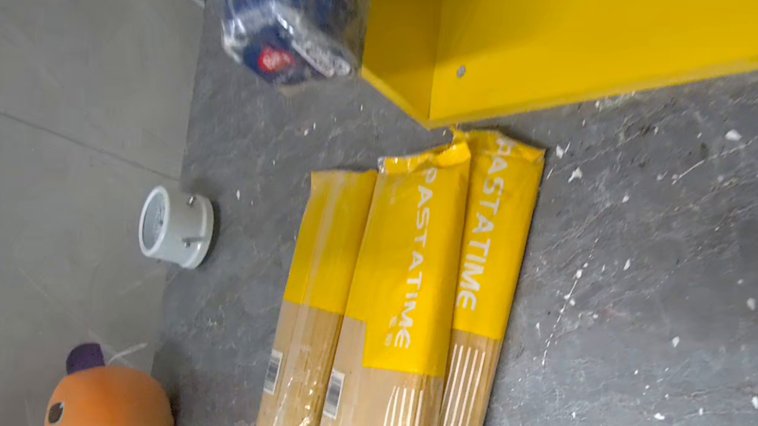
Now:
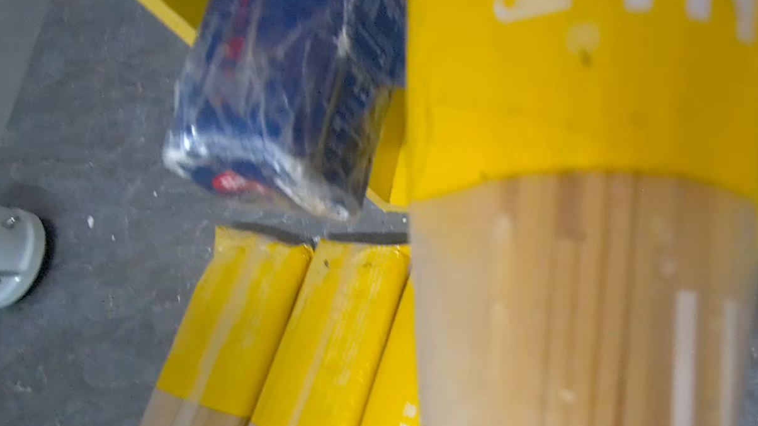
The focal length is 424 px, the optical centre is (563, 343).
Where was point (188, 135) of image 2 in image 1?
[232, 20]
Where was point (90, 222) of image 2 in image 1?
[238, 195]
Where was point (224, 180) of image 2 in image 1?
[265, 60]
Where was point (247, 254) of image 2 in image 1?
[331, 186]
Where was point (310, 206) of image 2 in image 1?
[319, 63]
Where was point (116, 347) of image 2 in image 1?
[261, 282]
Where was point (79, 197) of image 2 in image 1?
[230, 179]
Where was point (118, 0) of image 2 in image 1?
hidden
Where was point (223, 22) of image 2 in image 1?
out of view
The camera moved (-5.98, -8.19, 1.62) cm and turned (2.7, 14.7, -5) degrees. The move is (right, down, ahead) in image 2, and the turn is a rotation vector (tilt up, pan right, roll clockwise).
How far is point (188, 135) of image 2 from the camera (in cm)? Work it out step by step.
Match in image 1: (232, 20)
Lens distortion: small, but non-square pixels can throw off triangulation
Depth: about 14.6 cm
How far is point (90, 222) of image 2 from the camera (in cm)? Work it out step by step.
Match in image 1: (238, 195)
Lens distortion: small, but non-square pixels can throw off triangulation
Depth: about 39.5 cm
